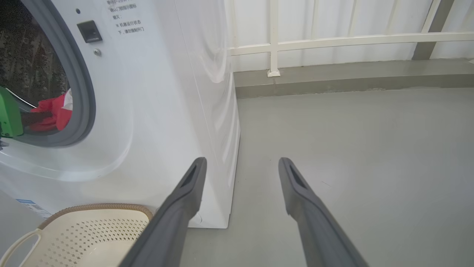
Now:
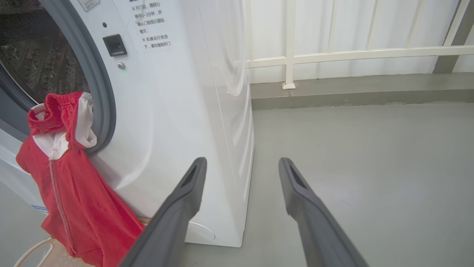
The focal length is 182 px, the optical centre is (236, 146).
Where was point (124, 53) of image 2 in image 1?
[99, 39]
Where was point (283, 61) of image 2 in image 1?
[267, 48]
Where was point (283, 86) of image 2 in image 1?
[268, 74]
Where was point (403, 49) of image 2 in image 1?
[383, 36]
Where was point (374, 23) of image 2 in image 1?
[356, 10]
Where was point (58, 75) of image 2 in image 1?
[34, 65]
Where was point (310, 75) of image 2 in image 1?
[294, 62]
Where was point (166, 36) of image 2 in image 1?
[139, 21]
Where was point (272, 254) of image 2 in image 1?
[257, 234]
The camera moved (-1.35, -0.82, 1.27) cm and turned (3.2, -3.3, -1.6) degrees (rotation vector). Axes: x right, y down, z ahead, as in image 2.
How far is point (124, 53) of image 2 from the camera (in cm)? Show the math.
In image 1: (99, 39)
Lens distortion: small
Without the rotation = (99, 39) rotated by (-3.2, 3.3, 1.6) degrees = (121, 53)
Parallax in x = 121 - 124 = -3 px, too small to triangulate
Estimated depth ≈ 20.8 cm
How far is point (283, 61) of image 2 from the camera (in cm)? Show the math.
In image 1: (267, 48)
Lens distortion: small
Without the rotation = (267, 48) rotated by (-3.2, 3.3, 1.6) degrees = (279, 61)
Parallax in x = 279 - 283 = -4 px, too small to triangulate
Estimated depth ≈ 97.9 cm
